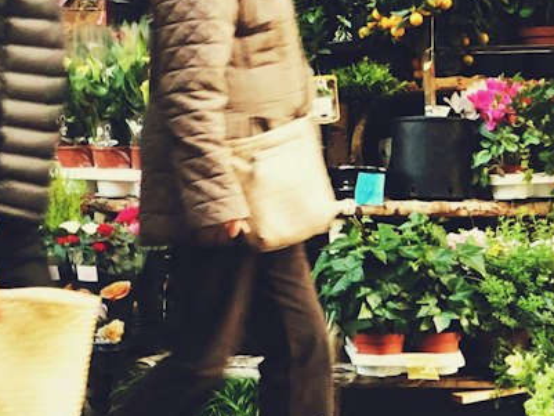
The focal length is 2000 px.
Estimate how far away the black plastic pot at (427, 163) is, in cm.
644.9
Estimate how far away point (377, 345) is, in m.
6.133
